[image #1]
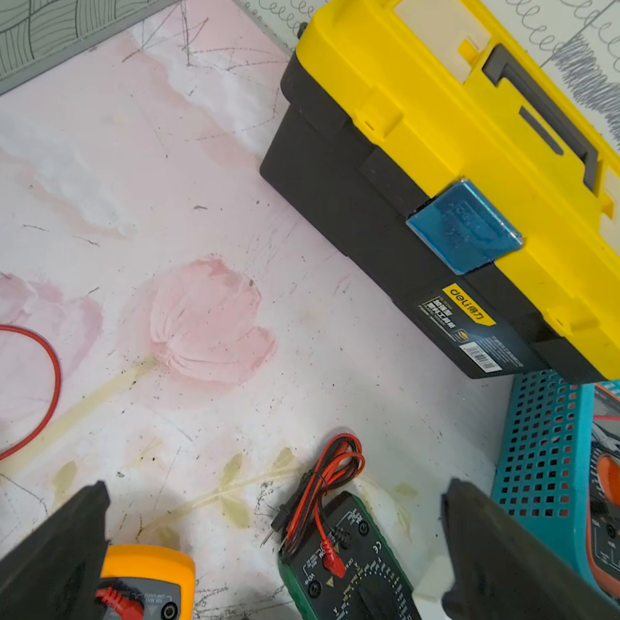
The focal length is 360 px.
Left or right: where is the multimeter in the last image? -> left
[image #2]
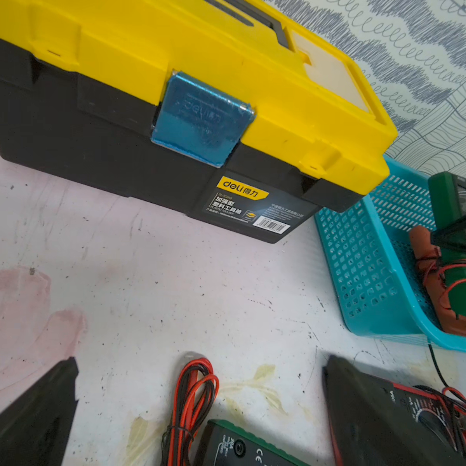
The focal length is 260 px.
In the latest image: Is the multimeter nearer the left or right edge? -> right
